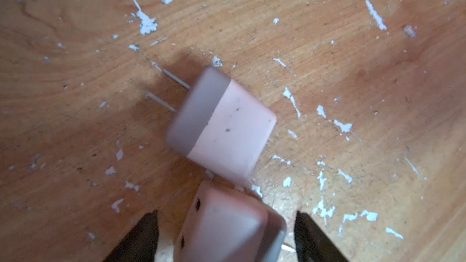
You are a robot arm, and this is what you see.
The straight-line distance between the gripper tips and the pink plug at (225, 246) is 1.0cm.
